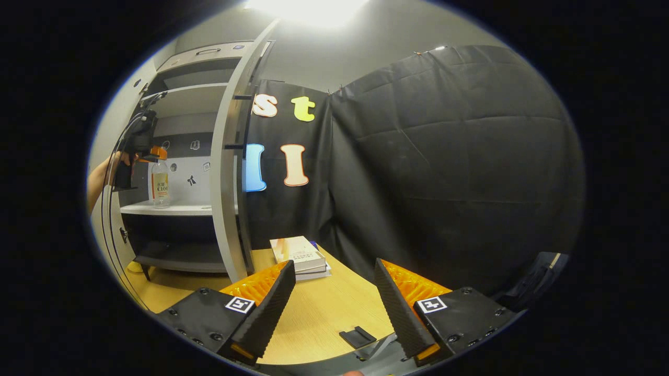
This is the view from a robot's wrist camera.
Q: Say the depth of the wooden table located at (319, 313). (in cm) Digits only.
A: 36.7
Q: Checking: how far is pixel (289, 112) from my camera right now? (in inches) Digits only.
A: 41.5
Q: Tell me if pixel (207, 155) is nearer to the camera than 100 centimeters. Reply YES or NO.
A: YES
